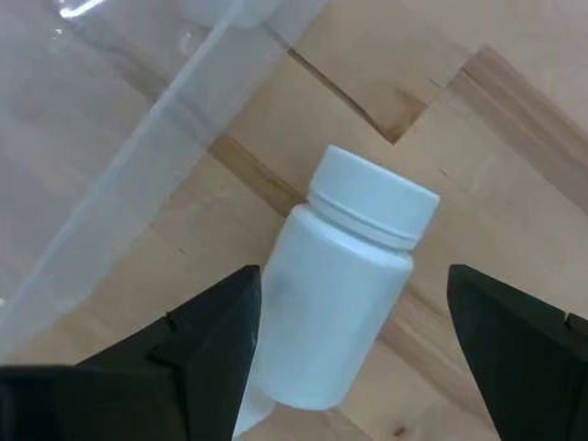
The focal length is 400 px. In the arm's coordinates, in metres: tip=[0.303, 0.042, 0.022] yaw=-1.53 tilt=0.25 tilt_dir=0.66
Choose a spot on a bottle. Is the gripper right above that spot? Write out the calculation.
Bottle: at (337, 270)
Where the gripper would land: (364, 286)
Error right in the picture ≈ -0.007 m
Error up in the picture ≈ 0.005 m
Picture right, in the arm's axes = (cos(yaw), sin(yaw)) = (cos(-1.53), sin(-1.53)) = (0.041, -0.999)
Picture up, in the arm's axes = (-sin(yaw), cos(yaw)) = (0.999, 0.041)
Move = error right · picture right + error up · picture up = -0.007 · (0.041, -0.999) + 0.005 · (0.999, 0.041) = (0.005, 0.007) m
Target = tip + move = (0.303, 0.042) + (0.005, 0.007) = (0.308, 0.049) m
Length of the move = √(0.005² + 0.007²) = 0.009 m
Lined up (within 0.02 m)? 0.009 < 0.02, so yes
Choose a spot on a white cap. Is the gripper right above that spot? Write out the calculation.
White cap: at (375, 202)
Where the gripper would land: (364, 286)
Error right in the picture ≈ 0.002 m
Error up in the picture ≈ 0.024 m
Picture right, in the arm's axes = (cos(yaw), sin(yaw)) = (cos(-1.53), sin(-1.53)) = (0.041, -0.999)
Picture up, in the arm's axes = (-sin(yaw), cos(yaw)) = (0.999, 0.041)
Move = error right · picture right + error up · picture up = 0.002 · (0.041, -0.999) + 0.024 · (0.999, 0.041) = (0.024, -0.001) m
Target = tip + move = (0.303, 0.042) + (0.024, -0.001) = (0.327, 0.041) m
Length of the move = √(0.024² + (-0.001)²) = 0.024 m
Lined up (within 0.02 m)? 0.024 ≥ 0.02, so no
